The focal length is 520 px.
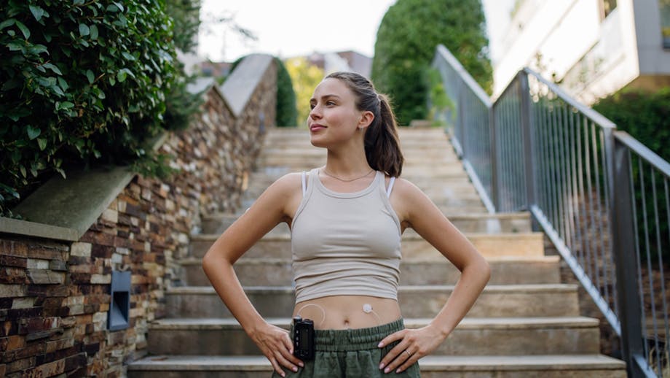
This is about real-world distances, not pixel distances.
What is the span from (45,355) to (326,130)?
55.2 inches

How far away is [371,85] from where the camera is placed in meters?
1.58

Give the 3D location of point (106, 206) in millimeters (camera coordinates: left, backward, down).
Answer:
(1048, -2400, 79)

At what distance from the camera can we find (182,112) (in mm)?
3221

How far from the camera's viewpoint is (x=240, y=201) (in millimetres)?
5055

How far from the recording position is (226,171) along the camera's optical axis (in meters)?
4.65

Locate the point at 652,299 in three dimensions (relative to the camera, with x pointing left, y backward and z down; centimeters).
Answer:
(-170, -280, 59)

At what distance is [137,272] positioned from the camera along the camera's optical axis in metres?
2.78

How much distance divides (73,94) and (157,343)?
146 centimetres

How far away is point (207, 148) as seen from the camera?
411cm

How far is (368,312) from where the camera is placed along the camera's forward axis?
134cm

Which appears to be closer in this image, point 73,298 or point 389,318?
point 389,318

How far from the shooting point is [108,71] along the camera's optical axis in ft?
6.93

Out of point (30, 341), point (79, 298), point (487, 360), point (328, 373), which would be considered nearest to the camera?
point (328, 373)

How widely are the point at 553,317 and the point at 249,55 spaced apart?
522 centimetres

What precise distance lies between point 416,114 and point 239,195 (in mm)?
4818

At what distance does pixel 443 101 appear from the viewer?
22.5 feet

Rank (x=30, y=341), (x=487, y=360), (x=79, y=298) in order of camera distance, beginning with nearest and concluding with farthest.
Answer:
(x=30, y=341) → (x=79, y=298) → (x=487, y=360)

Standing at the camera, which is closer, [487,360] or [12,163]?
[12,163]

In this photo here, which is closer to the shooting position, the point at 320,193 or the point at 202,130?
the point at 320,193

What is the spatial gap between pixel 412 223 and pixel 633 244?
1.86m

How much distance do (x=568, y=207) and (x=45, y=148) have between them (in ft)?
10.6

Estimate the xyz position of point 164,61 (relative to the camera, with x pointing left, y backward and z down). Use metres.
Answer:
(0.85, -2.62, -0.64)
